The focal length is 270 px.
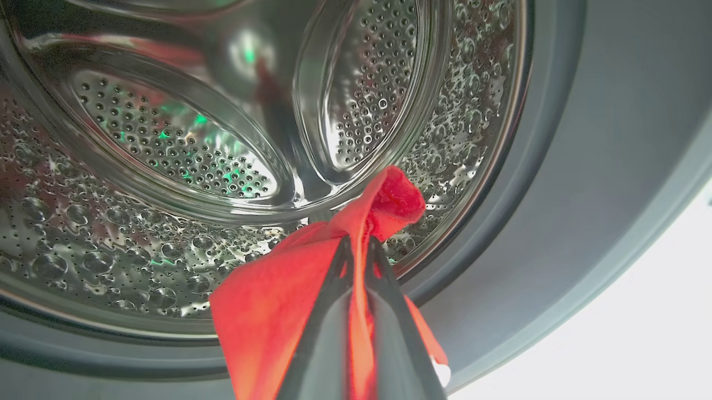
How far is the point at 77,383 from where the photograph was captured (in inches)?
5.61

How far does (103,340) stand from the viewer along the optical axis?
16.1cm

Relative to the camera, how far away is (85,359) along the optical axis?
0.499ft

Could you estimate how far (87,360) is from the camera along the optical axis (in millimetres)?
152

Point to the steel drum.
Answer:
[167, 139]

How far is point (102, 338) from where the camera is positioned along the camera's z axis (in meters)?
0.161
